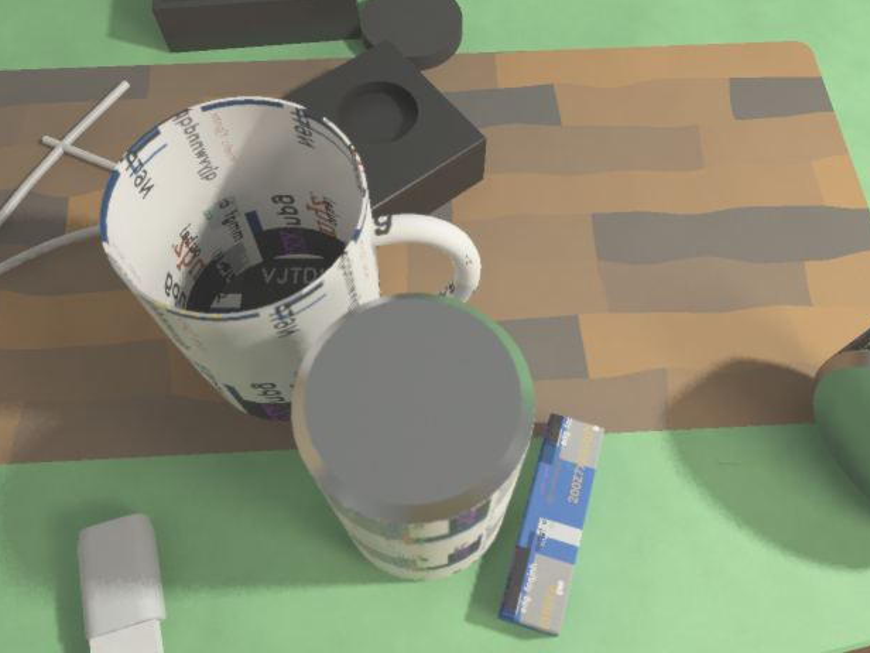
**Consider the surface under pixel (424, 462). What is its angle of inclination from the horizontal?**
0°

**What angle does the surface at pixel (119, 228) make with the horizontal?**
90°

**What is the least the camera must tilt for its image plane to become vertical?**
65°

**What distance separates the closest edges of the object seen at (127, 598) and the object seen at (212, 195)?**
5 centimeters

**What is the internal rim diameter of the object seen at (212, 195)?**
8 centimeters

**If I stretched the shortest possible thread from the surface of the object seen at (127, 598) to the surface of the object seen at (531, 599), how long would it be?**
12 centimeters

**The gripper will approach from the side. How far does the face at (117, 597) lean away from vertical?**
90°

